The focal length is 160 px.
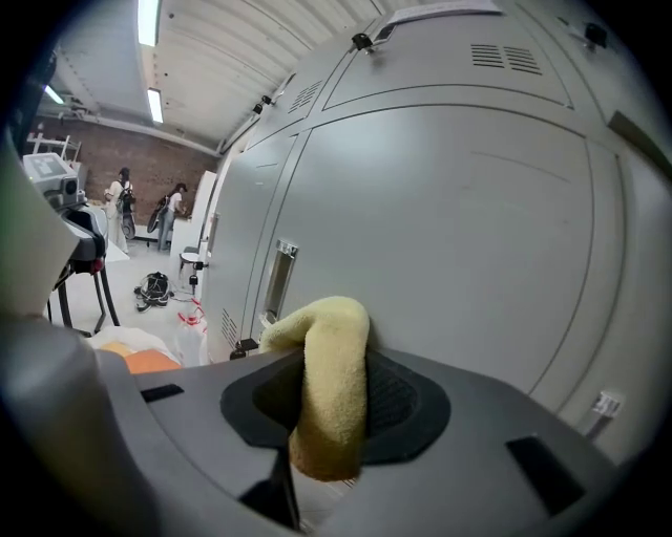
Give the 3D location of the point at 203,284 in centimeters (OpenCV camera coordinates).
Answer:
(-37.5, 5.3, 36.3)

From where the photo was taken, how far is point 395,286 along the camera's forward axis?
0.09 meters

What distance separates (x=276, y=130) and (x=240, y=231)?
202 mm

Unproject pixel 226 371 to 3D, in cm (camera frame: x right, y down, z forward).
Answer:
(-4.6, 4.4, 5.0)

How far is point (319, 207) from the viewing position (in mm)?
140

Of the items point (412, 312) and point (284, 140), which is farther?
point (284, 140)

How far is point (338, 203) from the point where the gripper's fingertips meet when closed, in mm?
107

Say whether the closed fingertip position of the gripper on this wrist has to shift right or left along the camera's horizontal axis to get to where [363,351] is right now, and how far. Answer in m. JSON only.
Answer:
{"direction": "right", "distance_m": 0.023}

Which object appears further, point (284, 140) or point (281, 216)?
point (284, 140)

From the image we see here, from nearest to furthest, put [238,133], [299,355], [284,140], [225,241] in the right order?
[299,355]
[284,140]
[225,241]
[238,133]

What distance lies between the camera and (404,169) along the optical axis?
94mm

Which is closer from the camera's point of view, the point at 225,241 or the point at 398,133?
the point at 398,133

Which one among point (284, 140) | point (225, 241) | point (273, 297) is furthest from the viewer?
point (225, 241)

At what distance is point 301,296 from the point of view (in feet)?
0.47

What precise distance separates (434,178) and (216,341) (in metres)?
0.48

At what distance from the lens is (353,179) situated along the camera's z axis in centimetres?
12.0

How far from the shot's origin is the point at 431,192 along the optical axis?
0.275 feet

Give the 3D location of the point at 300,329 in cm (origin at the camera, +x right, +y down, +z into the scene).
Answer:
(-2.3, 4.1, 9.6)

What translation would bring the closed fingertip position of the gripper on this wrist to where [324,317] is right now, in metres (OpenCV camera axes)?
(-0.001, -0.022, -0.014)

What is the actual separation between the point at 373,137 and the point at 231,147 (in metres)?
4.50

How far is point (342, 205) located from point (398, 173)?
1.92 inches

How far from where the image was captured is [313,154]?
155 millimetres

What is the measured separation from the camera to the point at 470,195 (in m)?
0.07

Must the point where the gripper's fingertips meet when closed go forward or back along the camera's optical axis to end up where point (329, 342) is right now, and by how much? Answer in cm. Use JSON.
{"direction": "back", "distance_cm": 2.5}

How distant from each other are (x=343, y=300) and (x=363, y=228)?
0.176 feet

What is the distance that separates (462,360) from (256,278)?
0.739ft

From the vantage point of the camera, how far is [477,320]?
64 mm
